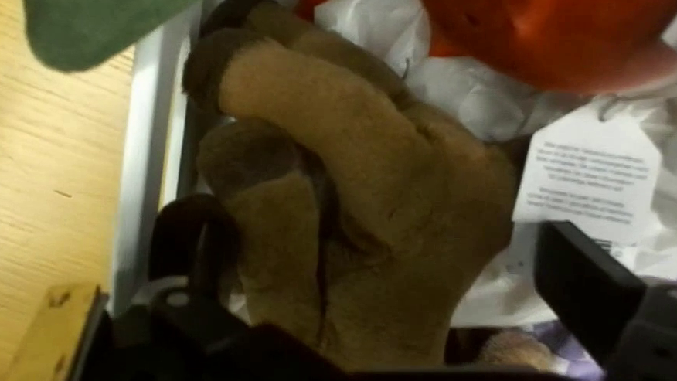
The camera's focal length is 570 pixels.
Question: Tell me how far into the scene the point located at (434,213) sits, measured from the camera. (in centimeters)
Answer: ~14.7 centimetres

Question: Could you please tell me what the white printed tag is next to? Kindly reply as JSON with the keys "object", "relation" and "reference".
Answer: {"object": "white printed tag", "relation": "next to", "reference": "brown plush toy"}

Question: Is the point at (330,142) in front of the point at (40,277), as seen from the camera?
Answer: Yes

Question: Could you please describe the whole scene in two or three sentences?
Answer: A tan plush toy with dark brown ends fills the middle of a container with a pale rim, alongside white plastic-like material, a shiny orange-red object and a white printed tag. A light wood-grain surface lies to the left, with part of a green fabric-like item at the top left. Black gripper parts reach in from the bottom and right edges.

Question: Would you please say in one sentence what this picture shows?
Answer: It shows a close-up of a tan and dark brown plush toy lying in a light-edged container, with black gripper parts at the bottom and right edges.

Question: Length of the straight line joining the point at (408,253) and the point at (346,290) in centimeters?
Answer: ~1.9 centimetres

Question: distance from camera to the point at (256,231) in centimeters?
Answer: ~14.3 centimetres

